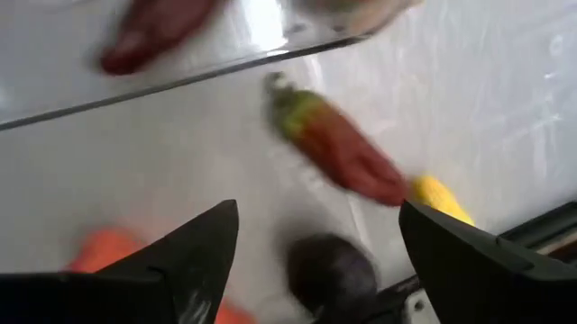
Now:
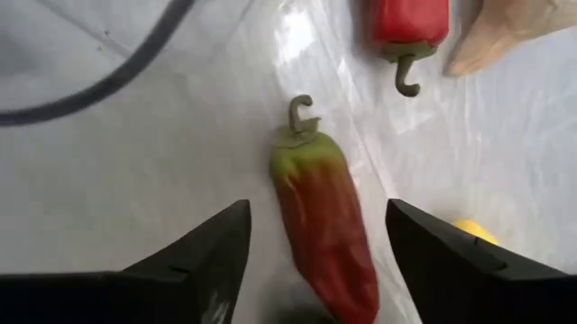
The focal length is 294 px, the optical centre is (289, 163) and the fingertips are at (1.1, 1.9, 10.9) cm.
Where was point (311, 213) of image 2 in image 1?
[323, 144]
